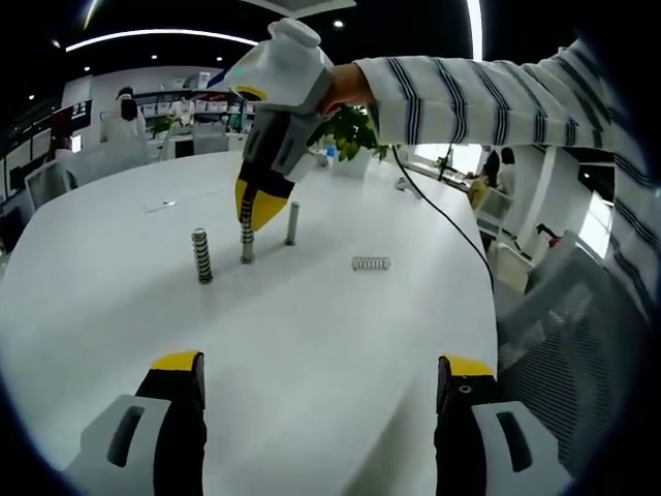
range delta the loose spring at (371,264) minus the surface at (342,401) (inches): 6.1
farther from lens, the surface at (317,98) or the surface at (224,285): surface at (224,285)
the surface at (365,118) vs the surface at (331,249) nearer camera: surface at (331,249)
the surface at (423,184)/the surface at (165,205) closer to camera: surface at (165,205)
Distance (the surface at (317,98), the loose spring at (371,264)) (inches): 8.2
